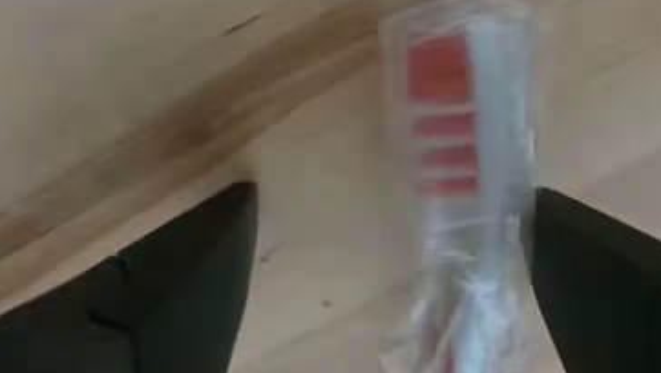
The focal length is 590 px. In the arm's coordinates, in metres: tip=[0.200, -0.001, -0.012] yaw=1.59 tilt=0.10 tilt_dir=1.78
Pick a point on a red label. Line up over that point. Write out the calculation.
Red label: pixel (462, 121)
Going straight down, the gripper lands at: (397, 202)
Offset right in the picture ≈ 0.010 m
Offset up in the picture ≈ 0.017 m
Picture right, in the arm's axes = (cos(yaw), sin(yaw)) = (cos(1.59), sin(1.59)) = (-0.019, 1.000)
Picture up, in the arm's axes = (-sin(yaw), cos(yaw)) = (-1.000, -0.019)
Move = offset right × picture right + offset up × picture up = 0.010 × (-0.019, 1.000) + 0.017 × (-1.000, -0.019) = (-0.017, 0.010) m
Goal = tip + move = (0.200, -0.001) + (-0.017, 0.010) = (0.183, 0.009) m
Distance to move = √((-0.017)² + 0.010²) = 0.01972 m
Lined up already (within 0.02 m)? 0.01972 < 0.02, so yes
